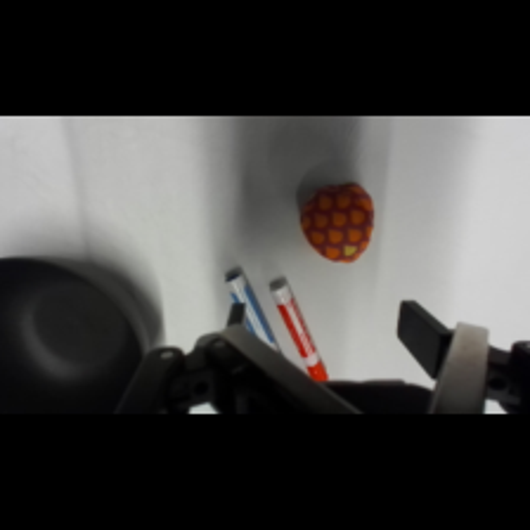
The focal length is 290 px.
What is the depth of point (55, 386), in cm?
29.0
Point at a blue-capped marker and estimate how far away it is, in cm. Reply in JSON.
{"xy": [251, 311], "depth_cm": 27.7}
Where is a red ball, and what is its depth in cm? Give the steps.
Location: (337, 221)
Opposite edges: (337, 185), (337, 261)
Size in the image = 261 − 185 = 76 px
True size ≈ 5.9 cm
Distance from the camera = focal length × true size / size in the image = 290 × 5.9 / 76 = 22.5 cm
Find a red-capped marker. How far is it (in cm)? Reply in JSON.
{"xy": [296, 332], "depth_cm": 28.4}
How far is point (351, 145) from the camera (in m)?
0.255
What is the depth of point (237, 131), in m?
0.249
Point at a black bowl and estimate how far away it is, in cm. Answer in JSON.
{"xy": [65, 337], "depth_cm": 28.9}
